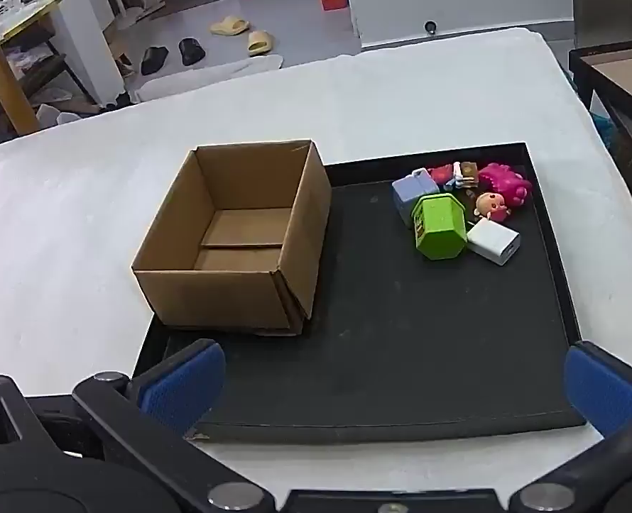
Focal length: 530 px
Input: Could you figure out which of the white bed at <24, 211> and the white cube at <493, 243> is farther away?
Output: the white bed
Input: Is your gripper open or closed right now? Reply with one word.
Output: Open
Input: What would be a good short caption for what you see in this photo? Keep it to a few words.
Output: Cardboard box and small toys on a tray
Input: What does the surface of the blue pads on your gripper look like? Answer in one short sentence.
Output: The blue pads have a fine, textured surface.
